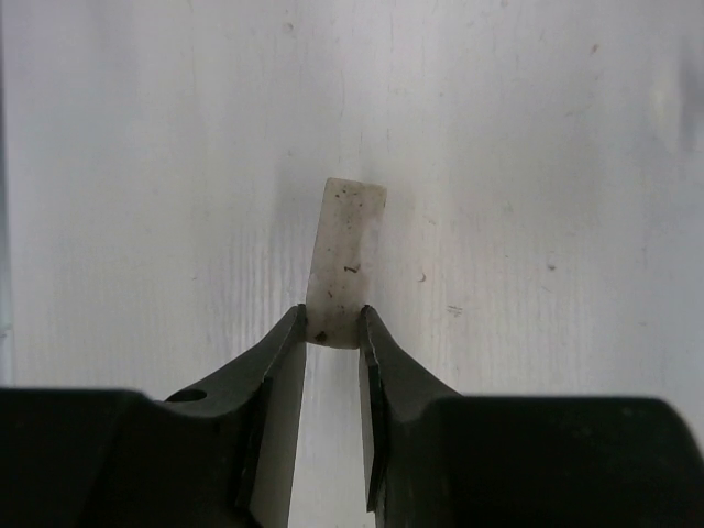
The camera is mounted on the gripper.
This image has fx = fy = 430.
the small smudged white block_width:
2.1 centimeters.
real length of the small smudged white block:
5.4 centimeters.
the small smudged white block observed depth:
14.1 centimeters.
